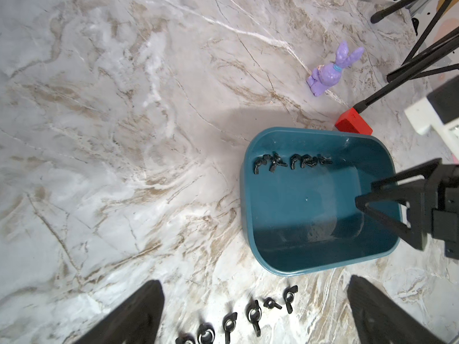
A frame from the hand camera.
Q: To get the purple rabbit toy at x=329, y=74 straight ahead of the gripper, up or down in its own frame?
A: up
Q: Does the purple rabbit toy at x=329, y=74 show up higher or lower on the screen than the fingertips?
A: higher
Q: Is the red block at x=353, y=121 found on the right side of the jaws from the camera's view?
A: yes
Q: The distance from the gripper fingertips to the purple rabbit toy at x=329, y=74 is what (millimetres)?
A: around 310 mm
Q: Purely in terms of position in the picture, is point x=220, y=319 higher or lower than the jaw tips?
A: lower
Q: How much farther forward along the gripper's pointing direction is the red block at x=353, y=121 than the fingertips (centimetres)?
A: around 27.5 cm
